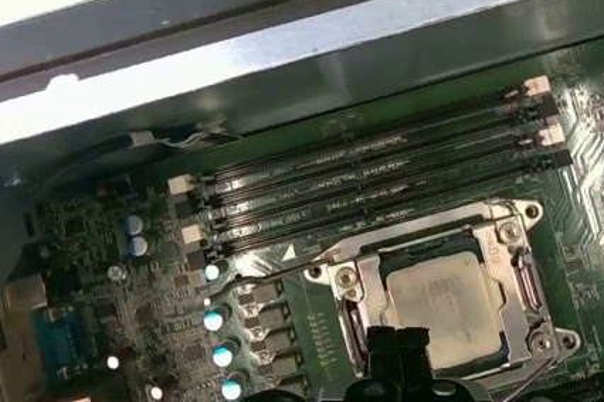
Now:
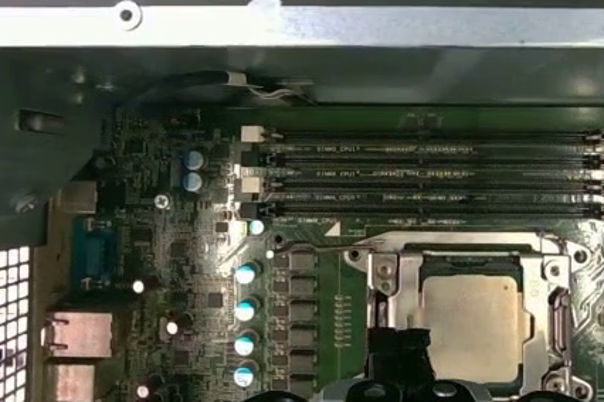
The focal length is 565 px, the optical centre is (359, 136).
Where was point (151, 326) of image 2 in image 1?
[139, 396]
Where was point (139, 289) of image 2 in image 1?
[115, 364]
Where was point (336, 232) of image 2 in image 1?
[292, 255]
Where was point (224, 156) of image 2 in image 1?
[164, 211]
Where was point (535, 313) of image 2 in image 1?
[502, 279]
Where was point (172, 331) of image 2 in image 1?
[157, 396]
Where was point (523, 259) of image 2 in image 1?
[477, 230]
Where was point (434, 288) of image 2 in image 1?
[398, 282]
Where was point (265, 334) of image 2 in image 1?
[251, 372]
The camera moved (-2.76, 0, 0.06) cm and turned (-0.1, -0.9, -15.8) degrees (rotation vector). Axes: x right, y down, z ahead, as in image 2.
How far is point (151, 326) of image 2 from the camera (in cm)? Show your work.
Same point in image 1: (139, 396)
Lens distortion: small
With the camera's turn undone = (139, 396) rotated by (0.1, 0.9, 15.8) degrees = (88, 325)
Shift in x = 88 − 151 = -63 px
Pixels from centre = 88 − 359 = -271 px
Depth = (focal length × move right − pixels from centre × move ahead) / shift = (565 × (-2.76) − (-271) × 0.06) / (-63) = (-1559.4 − (-16.26)) / (-63) = -1543.14 / (-63) = 24.5 cm
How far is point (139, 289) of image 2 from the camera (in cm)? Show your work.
Same point in image 1: (115, 364)
Lens distortion: small
With the camera's turn undone = (115, 364) rotated by (0.1, 0.9, 15.8) degrees = (73, 288)
Shift in x = 73 − 139 = -66 px
Pixels from centre = 73 − 359 = -286 px
Depth = (focal length × move right − pixels from centre × move ahead) / shift = (565 × (-2.76) − (-286) × 0.06) / (-66) = (-1559.4 − (-17.16)) / (-66) = -1542.24 / (-66) = 23.4 cm
